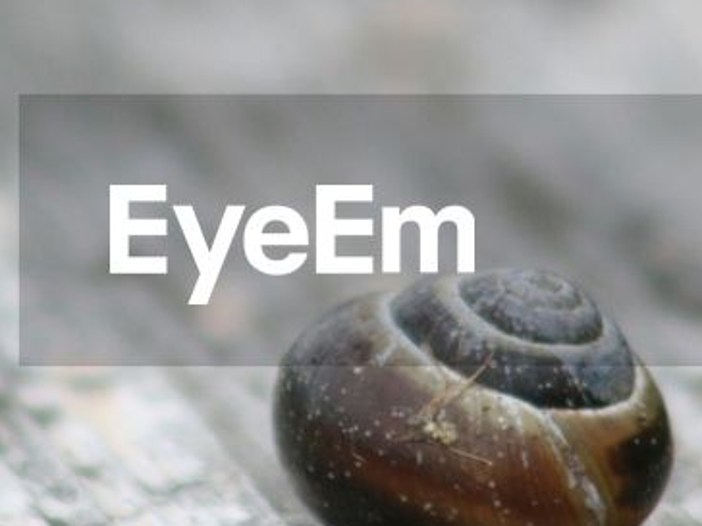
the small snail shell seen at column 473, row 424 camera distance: 19.3 cm
